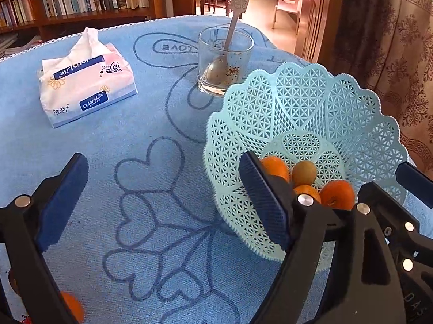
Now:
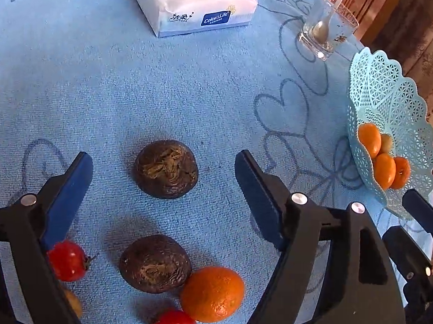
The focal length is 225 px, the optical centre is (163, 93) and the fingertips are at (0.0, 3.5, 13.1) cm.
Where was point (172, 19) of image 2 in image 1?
[55, 113]
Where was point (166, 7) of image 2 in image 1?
[45, 107]
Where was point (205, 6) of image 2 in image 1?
[78, 95]
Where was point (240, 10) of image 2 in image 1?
[115, 86]
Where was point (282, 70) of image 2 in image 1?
[156, 130]
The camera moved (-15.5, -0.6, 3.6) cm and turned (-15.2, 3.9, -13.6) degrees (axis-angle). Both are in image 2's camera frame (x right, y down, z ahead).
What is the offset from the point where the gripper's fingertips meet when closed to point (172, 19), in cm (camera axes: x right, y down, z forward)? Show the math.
Match in image 1: (55, 113)
Lens distortion: too large to triangulate
Estimated depth ≈ 20.5 cm
Right of the camera ≈ 0.8 cm
Down from the camera ≈ -7.1 cm
Offset = (right, down, depth) - fingertips = (0.8, -7.1, 20.5) - (0.0, 3.5, 13.1) = (0.8, -10.6, 7.4) cm
Between the fingers? no
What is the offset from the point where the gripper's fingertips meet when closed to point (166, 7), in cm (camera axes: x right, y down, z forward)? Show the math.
Match in image 1: (45, 107)
Lens distortion: too large to triangulate
Estimated depth ≈ 19.5 cm
Right of the camera ≈ 0.2 cm
Down from the camera ≈ -7.9 cm
Offset = (right, down, depth) - fingertips = (0.2, -7.9, 19.5) - (0.0, 3.5, 13.1) = (0.2, -11.4, 6.4) cm
Between the fingers? no
